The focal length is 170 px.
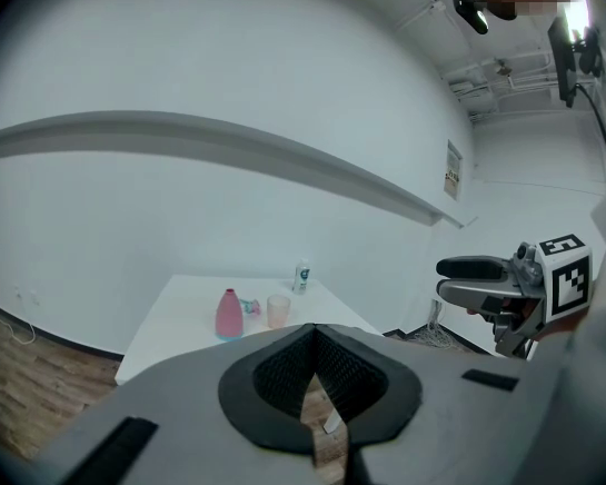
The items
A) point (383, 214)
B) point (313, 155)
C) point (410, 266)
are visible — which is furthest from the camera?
point (410, 266)

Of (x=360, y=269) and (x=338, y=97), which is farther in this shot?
(x=360, y=269)

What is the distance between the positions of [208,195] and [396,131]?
123.9 cm

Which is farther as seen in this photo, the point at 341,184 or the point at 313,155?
the point at 341,184

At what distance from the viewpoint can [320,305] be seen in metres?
0.733

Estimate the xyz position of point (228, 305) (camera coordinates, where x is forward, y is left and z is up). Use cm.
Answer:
(43.1, 20.7, -17.3)

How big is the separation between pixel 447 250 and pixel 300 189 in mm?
1942

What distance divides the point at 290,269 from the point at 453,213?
1828 mm

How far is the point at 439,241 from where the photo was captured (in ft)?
4.943

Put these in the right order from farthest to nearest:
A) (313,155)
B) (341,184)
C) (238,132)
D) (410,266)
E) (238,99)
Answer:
(410,266)
(341,184)
(313,155)
(238,132)
(238,99)

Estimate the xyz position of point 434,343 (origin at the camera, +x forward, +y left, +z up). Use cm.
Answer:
(153.1, -159.9, -125.3)

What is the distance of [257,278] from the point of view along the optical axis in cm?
90.6

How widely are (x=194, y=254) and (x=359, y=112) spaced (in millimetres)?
1213

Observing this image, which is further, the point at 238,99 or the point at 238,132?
the point at 238,132

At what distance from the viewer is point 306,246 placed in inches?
40.20

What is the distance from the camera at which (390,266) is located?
1354mm

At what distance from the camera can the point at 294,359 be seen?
0.276ft

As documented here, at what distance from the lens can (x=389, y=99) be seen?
0.863 meters

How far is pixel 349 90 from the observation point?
0.756 metres

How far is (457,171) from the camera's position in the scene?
1405 mm

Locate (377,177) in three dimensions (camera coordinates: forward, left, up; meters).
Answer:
(0.965, -0.468, 0.417)

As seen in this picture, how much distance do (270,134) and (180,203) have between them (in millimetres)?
546

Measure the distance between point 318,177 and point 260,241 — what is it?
0.506m
